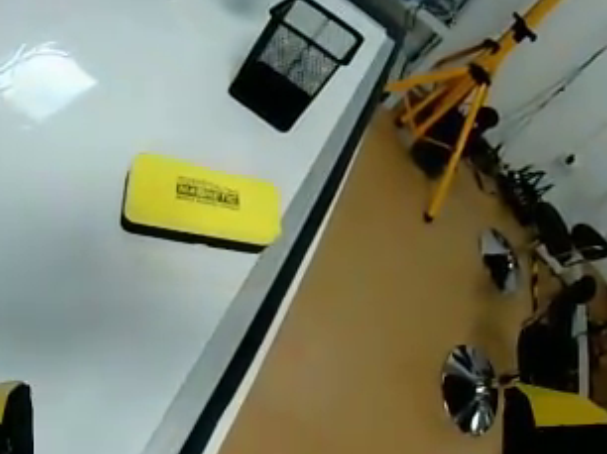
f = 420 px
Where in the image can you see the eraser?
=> x=199, y=203
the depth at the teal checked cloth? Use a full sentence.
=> I can't find the teal checked cloth in this picture.
